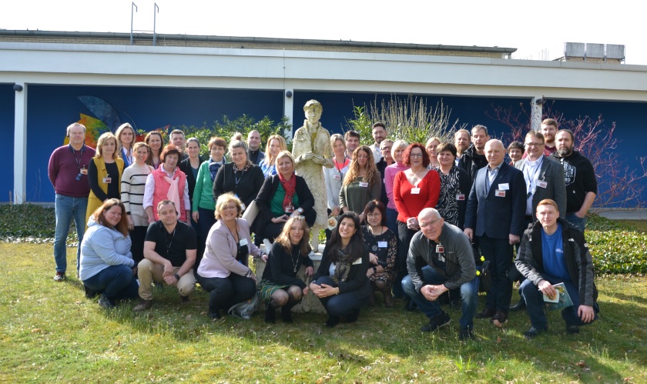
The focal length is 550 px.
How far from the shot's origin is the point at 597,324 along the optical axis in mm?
5562

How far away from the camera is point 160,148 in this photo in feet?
22.9

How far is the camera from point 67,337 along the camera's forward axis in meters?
4.97

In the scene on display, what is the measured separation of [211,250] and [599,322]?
4060mm

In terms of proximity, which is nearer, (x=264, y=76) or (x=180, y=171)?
(x=180, y=171)

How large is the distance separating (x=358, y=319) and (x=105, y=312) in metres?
2.60

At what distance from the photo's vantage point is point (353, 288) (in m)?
5.36

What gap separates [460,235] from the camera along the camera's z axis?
4980 millimetres

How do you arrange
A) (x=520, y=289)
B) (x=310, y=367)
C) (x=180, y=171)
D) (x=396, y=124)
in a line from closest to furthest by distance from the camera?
1. (x=310, y=367)
2. (x=520, y=289)
3. (x=180, y=171)
4. (x=396, y=124)

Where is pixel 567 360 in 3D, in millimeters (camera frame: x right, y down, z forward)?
(2043, 1413, 4574)

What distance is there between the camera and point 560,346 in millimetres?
4891

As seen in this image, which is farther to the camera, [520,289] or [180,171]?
[180,171]

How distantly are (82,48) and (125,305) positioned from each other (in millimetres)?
10651

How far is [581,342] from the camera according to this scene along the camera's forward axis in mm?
5000

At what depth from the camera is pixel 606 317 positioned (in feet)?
19.0

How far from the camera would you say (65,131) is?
16312 millimetres

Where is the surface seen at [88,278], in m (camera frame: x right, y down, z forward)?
(-2.52, 0.93, 5.85)

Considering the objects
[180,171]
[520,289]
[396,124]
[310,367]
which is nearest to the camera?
[310,367]

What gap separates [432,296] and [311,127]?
103 inches

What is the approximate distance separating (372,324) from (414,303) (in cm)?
67

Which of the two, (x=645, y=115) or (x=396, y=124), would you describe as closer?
(x=396, y=124)

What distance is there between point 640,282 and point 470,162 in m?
3.35

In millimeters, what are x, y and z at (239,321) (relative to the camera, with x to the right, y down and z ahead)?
(-839, 1299, 5480)
